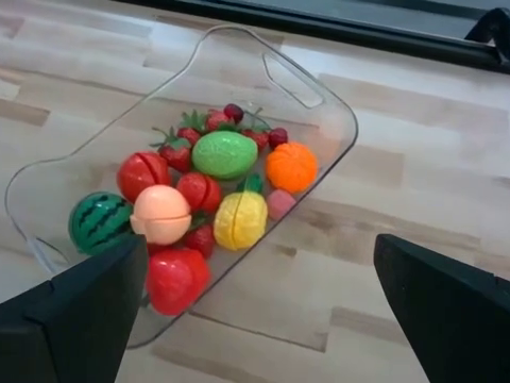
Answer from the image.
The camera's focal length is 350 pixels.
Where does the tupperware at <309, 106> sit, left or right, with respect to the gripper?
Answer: right
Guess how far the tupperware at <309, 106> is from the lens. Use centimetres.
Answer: roughly 40.7 centimetres
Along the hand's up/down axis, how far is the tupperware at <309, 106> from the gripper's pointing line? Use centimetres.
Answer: 0.4 centimetres up
